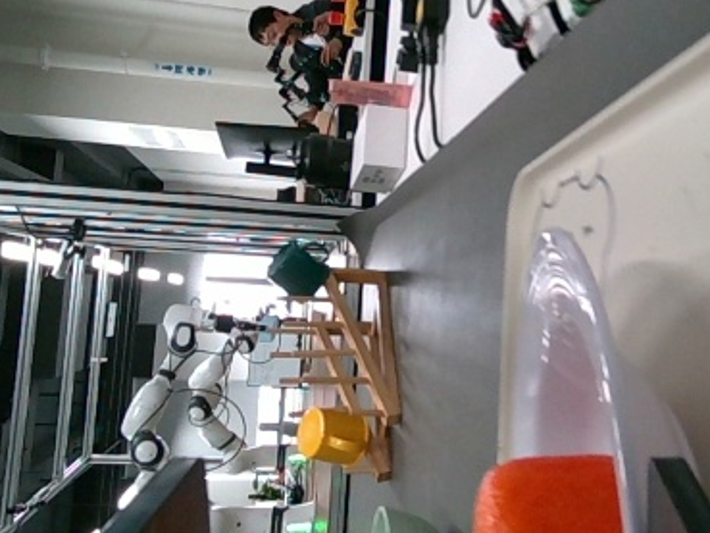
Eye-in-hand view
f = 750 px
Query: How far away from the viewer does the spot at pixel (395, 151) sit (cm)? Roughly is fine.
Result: 109 cm
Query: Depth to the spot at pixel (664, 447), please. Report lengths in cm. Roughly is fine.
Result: 20 cm
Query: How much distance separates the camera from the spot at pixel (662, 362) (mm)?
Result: 267 mm
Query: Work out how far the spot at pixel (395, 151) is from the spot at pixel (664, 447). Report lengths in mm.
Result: 921 mm
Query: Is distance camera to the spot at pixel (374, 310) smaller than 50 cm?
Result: No
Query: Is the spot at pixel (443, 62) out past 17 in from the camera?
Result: Yes
